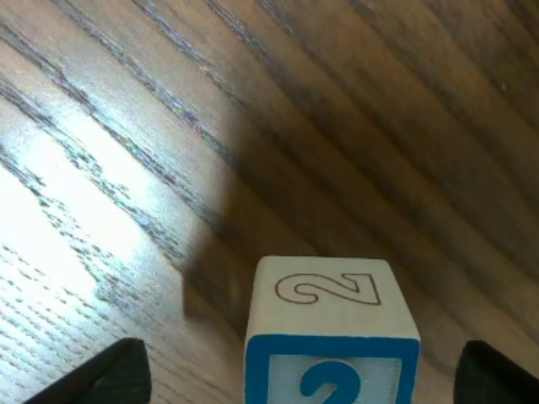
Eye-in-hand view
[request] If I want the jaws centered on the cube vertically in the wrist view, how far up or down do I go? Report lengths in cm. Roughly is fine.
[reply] 2cm up
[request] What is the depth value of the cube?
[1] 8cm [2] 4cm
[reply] [1]
